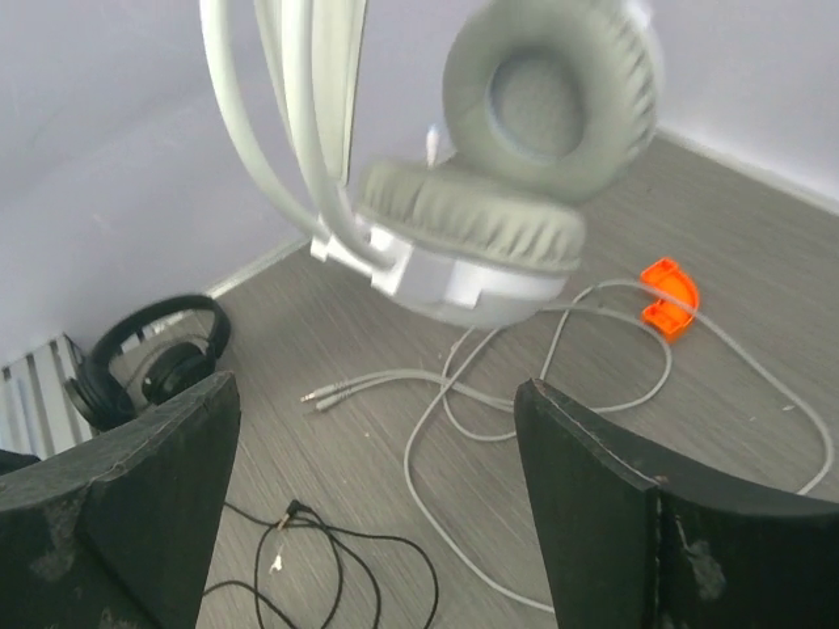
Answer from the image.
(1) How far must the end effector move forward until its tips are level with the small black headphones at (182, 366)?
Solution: It's 8.8 in.
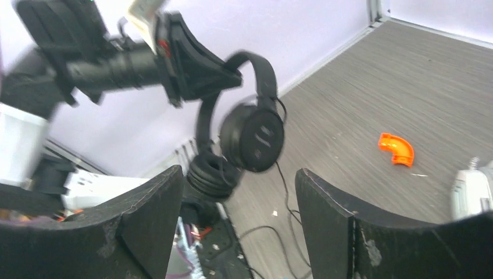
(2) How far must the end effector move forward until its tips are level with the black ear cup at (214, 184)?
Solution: It's 2.8 in.
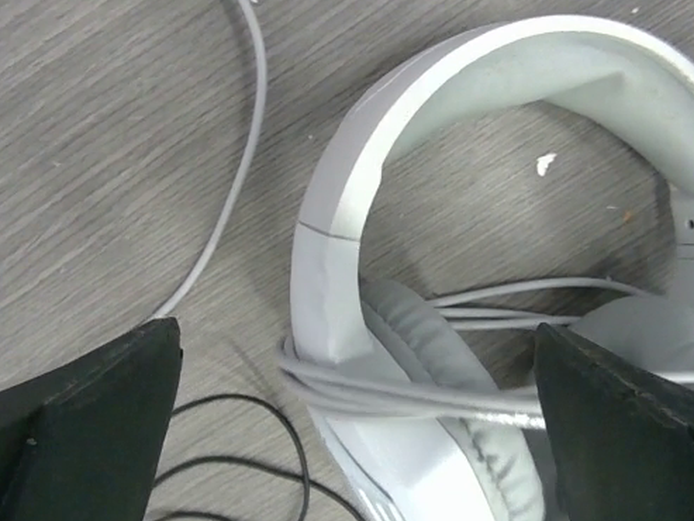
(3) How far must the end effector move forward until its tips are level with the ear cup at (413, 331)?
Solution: It's 1.0 in.
